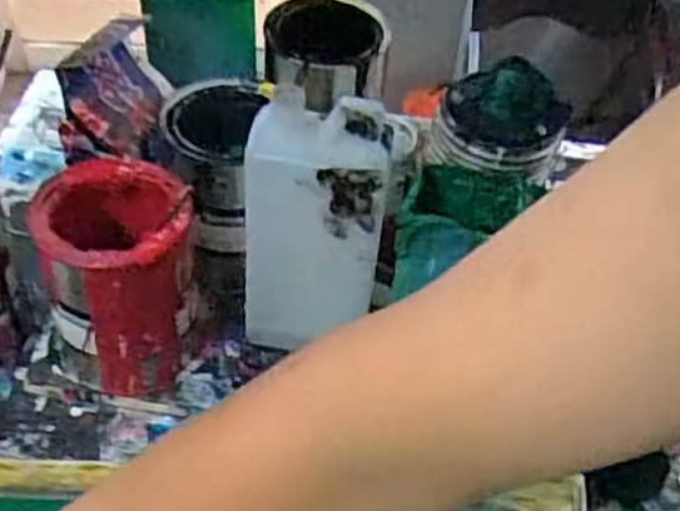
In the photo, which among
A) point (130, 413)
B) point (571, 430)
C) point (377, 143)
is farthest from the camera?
point (130, 413)

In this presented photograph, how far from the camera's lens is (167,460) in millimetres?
373

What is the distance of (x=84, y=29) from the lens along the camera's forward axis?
235.7cm

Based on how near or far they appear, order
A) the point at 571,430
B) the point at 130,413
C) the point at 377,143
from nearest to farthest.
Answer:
the point at 571,430
the point at 377,143
the point at 130,413

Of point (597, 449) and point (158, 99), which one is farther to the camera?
point (158, 99)

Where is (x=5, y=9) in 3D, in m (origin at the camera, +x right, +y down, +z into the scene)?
(-0.809, -0.590, 2.263)

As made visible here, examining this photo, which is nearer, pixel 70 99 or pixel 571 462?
pixel 571 462

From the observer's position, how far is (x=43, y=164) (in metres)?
0.911

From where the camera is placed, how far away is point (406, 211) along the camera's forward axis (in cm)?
62.1

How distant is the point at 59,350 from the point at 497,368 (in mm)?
505

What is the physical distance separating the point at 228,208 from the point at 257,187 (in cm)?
9.7

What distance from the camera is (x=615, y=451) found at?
0.917 ft

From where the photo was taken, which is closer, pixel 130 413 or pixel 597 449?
pixel 597 449

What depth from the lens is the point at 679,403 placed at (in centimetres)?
26.1

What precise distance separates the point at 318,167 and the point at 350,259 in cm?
8.7

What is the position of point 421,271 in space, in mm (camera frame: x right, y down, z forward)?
(54, 12, 611)

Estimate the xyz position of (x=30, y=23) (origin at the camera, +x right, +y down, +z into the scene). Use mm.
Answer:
(-768, -571, 2322)

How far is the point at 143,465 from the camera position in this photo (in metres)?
0.379

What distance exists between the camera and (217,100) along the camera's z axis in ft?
2.433

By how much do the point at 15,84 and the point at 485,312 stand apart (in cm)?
235.4

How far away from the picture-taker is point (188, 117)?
2.414ft

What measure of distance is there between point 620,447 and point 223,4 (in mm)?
577

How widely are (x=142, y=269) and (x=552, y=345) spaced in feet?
1.277
